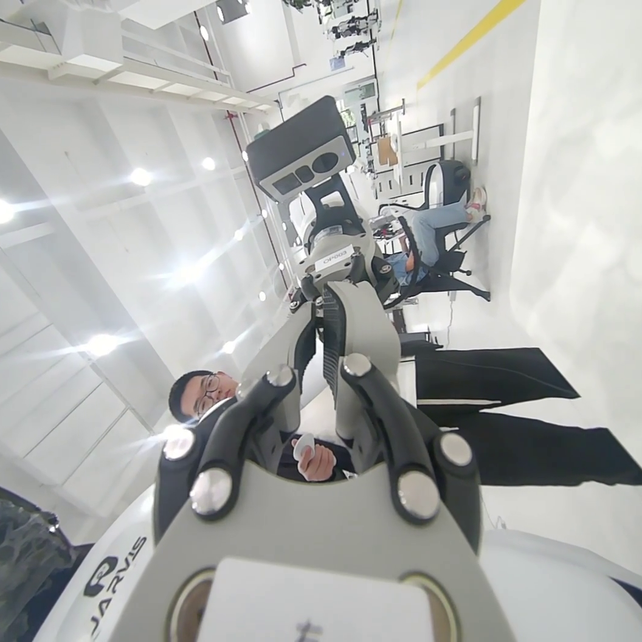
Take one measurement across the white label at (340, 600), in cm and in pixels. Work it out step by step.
Real size: about 3.7 cm
Endpoints: (209, 600), (427, 600)
Size in the image = 427 - 209 = 218 px
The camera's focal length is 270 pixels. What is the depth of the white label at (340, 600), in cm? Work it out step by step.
Depth = focal length * real size / size in the image = 270 * 3.7 / 218 = 4.6 cm
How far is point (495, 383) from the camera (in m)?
0.717
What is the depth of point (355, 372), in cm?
8.6
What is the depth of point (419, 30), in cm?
350.3
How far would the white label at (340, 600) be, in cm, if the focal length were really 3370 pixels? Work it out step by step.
Depth = focal length * real size / size in the image = 3370 * 3.7 / 218 = 57.2 cm
